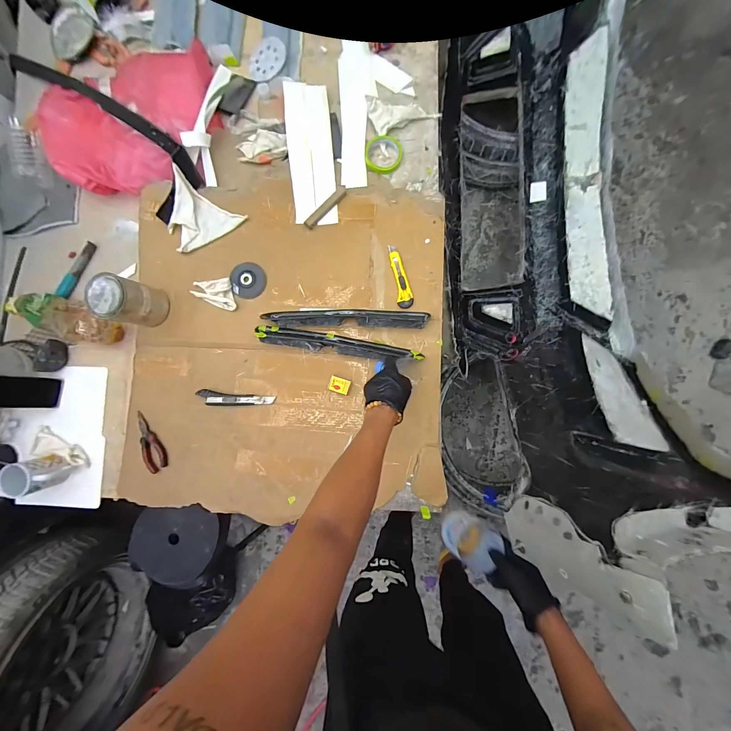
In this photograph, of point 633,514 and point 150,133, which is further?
point 150,133

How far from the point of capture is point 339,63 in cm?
82.8

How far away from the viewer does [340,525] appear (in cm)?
36.5

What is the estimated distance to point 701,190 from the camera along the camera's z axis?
4.134 ft

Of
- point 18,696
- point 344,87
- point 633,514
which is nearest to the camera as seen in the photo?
point 633,514

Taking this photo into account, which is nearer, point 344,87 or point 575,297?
point 344,87

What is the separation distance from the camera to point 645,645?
1.130 metres

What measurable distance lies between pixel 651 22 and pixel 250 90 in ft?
5.810

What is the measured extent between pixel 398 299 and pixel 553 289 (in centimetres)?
60.9

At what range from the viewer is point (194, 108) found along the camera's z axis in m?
0.790

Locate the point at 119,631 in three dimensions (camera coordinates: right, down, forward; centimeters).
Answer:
(-93.3, 100.9, 116.6)

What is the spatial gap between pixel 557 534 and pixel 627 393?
582 millimetres

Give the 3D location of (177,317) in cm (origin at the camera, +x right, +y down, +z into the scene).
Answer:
(-49.1, -12.4, 80.3)

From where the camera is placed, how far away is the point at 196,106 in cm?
79.1

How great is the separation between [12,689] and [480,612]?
1366 mm

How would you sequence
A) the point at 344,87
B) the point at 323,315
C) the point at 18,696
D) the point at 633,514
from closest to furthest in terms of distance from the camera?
1. the point at 633,514
2. the point at 323,315
3. the point at 344,87
4. the point at 18,696

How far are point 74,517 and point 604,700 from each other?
1.421 metres

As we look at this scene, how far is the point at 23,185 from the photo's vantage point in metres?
0.850

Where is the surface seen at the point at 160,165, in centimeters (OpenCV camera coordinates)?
(-52.7, -51.5, 79.0)

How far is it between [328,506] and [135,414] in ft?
2.333

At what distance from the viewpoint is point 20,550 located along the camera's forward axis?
882mm

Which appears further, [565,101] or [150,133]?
[565,101]

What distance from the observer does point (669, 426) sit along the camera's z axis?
76.3 cm
